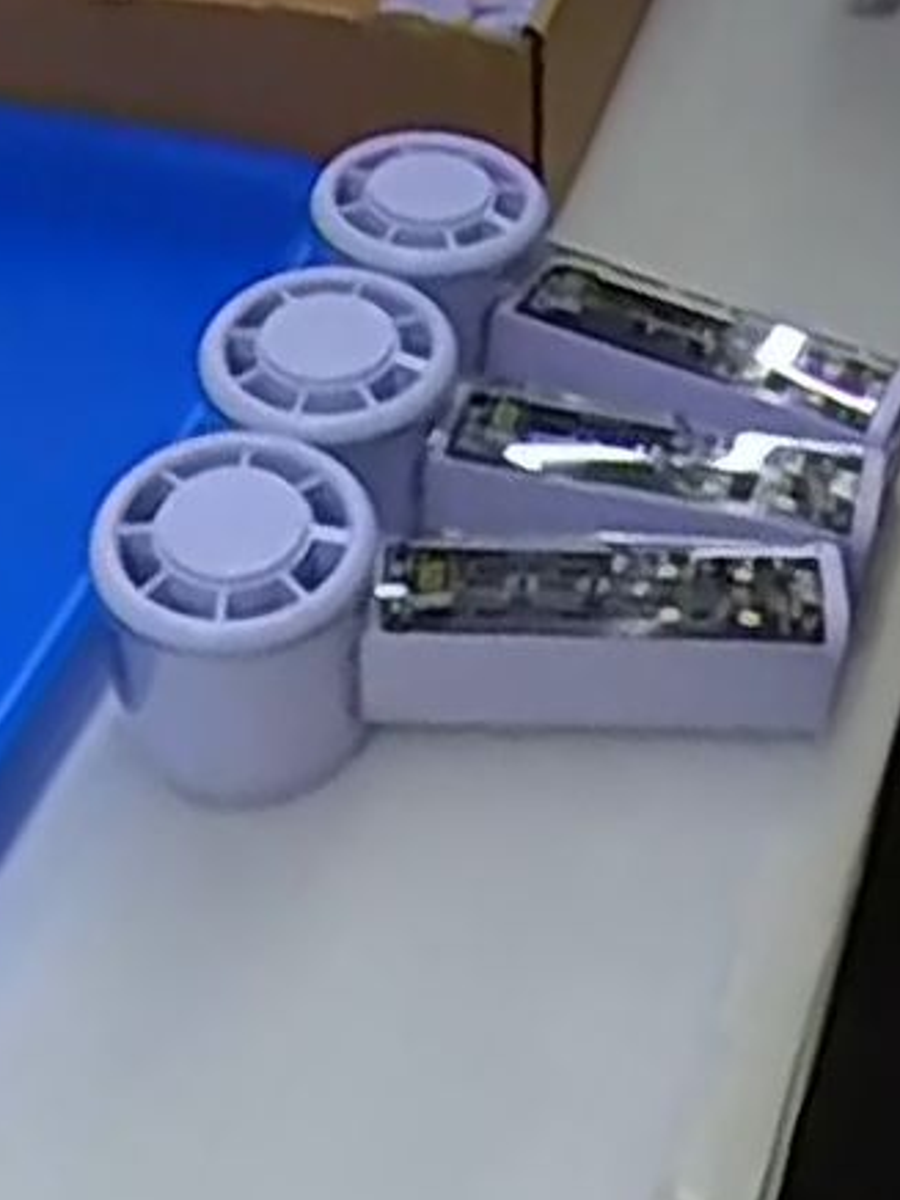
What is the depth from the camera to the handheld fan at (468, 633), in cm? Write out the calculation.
Opposite edges: (115, 643), (841, 552)
Actual size across the view: about 15.7 cm
Size in the image = sqrt((841 - 115)^2 + (643 - 552)^2) = 732 px
Focal length: about 1960 px
Depth = focal length * actual size / size in the image = 1960 * 15.7 / 732 = 42.0 cm
